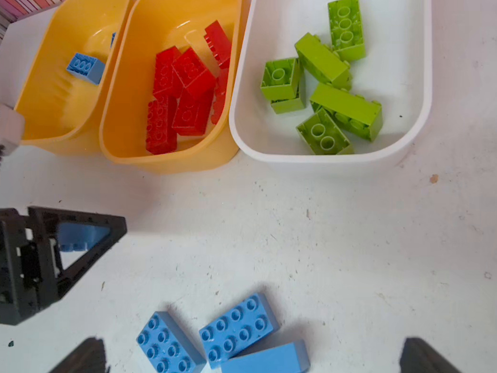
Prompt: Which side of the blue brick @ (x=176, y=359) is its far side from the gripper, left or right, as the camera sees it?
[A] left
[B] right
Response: A

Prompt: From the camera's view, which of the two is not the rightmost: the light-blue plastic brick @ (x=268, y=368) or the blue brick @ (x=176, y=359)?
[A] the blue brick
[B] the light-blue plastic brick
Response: A

